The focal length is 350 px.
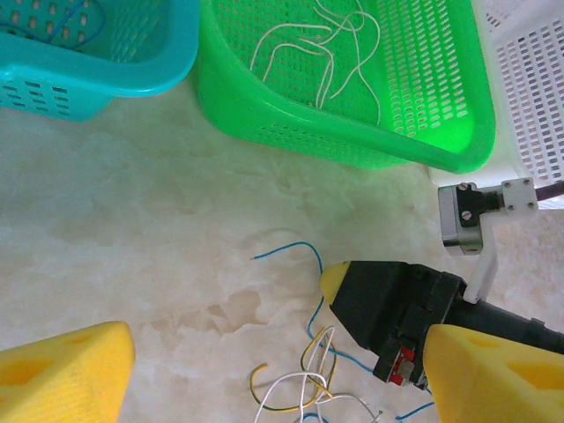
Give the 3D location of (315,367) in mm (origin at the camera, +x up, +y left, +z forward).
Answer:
(-115, -29, 259)

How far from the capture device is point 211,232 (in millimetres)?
246

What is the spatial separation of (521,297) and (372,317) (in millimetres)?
325

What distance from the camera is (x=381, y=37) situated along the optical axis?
38.5cm

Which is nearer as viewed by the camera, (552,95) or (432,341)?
(432,341)

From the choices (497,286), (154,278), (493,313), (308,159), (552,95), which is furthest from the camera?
(552,95)

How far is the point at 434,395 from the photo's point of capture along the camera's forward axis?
90mm

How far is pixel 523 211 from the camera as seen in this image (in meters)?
0.191

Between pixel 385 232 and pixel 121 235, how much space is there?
0.234 metres

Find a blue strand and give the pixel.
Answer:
(66, 19)

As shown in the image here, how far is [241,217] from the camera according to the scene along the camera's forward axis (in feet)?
0.855

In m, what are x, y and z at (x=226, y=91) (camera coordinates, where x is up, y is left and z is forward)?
(0.074, 0.030, 0.208)

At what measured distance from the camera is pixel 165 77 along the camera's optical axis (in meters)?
0.140

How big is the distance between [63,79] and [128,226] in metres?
0.113

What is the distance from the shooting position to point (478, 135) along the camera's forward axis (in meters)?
0.285

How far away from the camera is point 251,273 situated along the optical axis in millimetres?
253

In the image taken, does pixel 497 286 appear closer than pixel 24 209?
No

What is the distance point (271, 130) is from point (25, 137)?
0.150 meters
